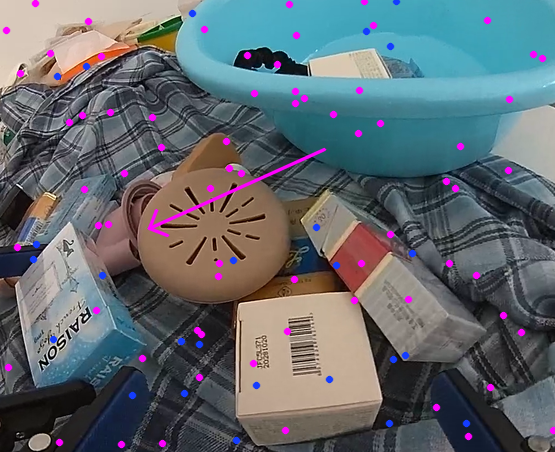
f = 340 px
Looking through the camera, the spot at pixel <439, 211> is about 192 millimetres away.
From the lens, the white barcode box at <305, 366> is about 111 millimetres away.
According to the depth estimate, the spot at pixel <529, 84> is 107 millimetres from the camera.
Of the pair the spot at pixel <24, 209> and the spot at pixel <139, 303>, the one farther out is the spot at pixel <24, 209>.
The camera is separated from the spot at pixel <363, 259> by 133 millimetres.
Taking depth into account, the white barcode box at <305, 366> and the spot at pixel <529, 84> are 150 millimetres apart.
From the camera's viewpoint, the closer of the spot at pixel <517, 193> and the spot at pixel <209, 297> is the spot at pixel <209, 297>.
